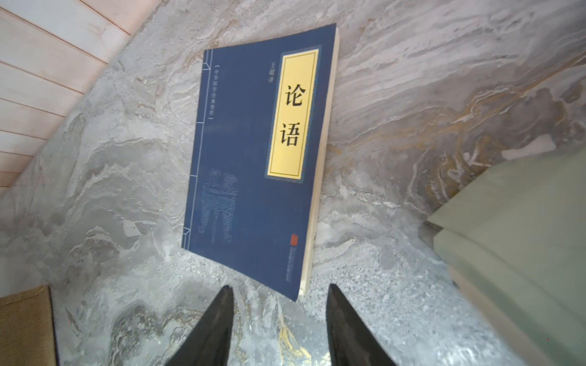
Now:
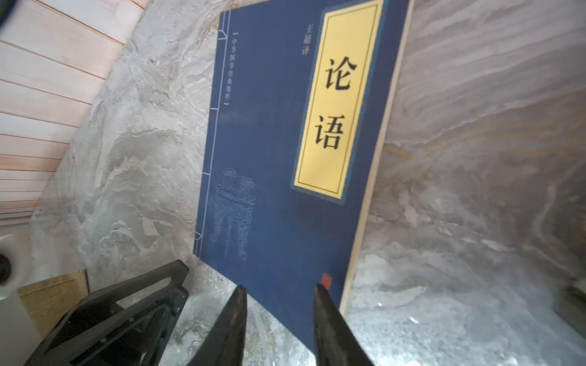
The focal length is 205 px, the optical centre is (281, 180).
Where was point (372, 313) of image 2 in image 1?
[322, 265]
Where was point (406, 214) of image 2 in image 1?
[340, 190]
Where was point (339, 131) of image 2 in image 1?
[296, 133]
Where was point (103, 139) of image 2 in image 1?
[80, 149]
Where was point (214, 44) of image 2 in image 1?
[199, 70]
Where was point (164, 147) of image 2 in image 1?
[149, 154]
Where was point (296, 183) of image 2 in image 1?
[268, 173]
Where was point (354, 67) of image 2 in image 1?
[304, 91]
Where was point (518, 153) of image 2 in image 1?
[398, 147]
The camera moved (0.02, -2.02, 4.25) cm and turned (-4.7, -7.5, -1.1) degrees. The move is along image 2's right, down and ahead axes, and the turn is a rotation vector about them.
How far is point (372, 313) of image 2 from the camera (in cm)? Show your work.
Match in image 1: (322, 265)
Lens distortion: small, but non-square pixels can throw off triangulation
Depth by eye ≈ 11.4 cm
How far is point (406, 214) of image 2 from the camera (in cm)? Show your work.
Match in image 1: (340, 190)
Lens distortion: small
With the camera's turn undone = (340, 190) rotated by (4.7, 7.5, 1.1) degrees = (370, 175)
Parallax in y = 175 - 214 = -39 px
Pixels from centre = 175 - 180 = -5 px
Depth = (focal length × move down - pixels from centre × move ahead) / parallax = (205 × (-2.02) - (-5) × 4.25) / (-39) = (-414.1 - (-21.25)) / (-39) = -392.85 / (-39) = 10.1 cm
